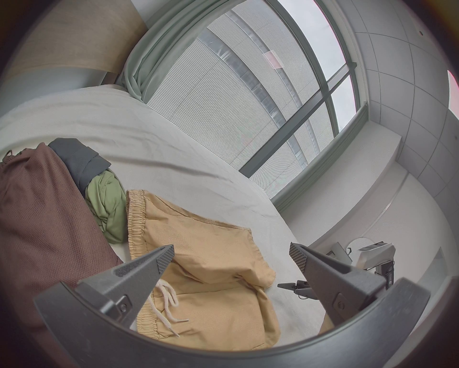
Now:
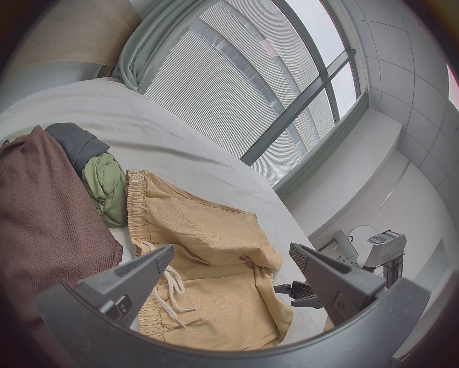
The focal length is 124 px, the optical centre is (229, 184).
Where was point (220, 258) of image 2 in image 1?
[212, 275]
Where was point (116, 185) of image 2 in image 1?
[117, 205]
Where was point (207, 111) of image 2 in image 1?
[208, 122]
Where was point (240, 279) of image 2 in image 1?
[232, 293]
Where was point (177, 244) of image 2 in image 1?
[172, 262]
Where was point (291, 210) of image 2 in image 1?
[288, 222]
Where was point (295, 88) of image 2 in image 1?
[296, 100]
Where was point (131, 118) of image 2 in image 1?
[133, 130]
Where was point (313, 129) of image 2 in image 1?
[313, 140]
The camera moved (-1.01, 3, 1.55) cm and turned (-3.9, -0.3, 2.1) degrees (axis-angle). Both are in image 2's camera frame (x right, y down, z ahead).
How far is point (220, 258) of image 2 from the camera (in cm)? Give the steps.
Same point in image 1: (212, 275)
Lens distortion: too large to triangulate
Depth ≈ 19.5 cm
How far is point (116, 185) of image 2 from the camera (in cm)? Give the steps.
Same point in image 1: (117, 205)
Lens distortion: too large to triangulate
Depth ≈ 16.1 cm
